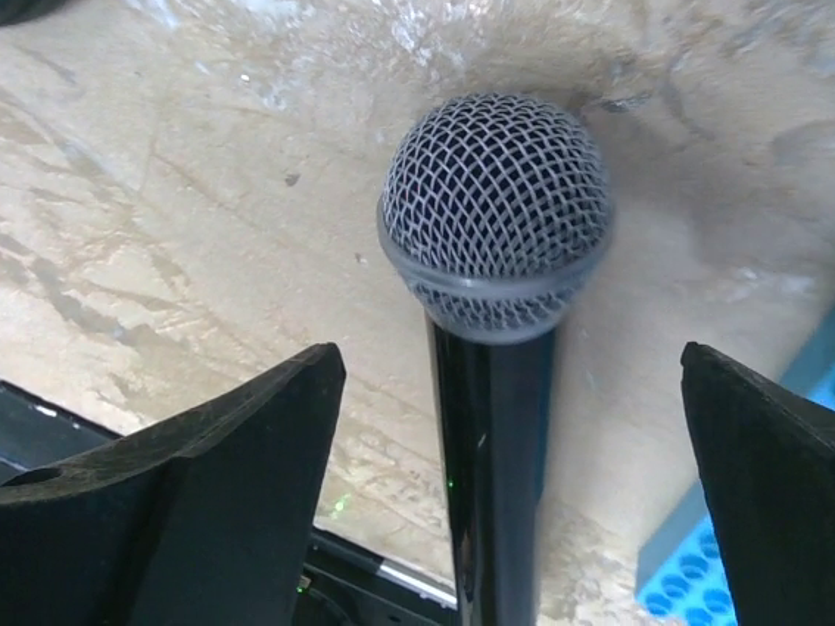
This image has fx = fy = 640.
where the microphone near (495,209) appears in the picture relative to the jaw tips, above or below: above
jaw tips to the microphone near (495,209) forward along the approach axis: 14 mm
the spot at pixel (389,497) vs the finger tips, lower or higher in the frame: lower
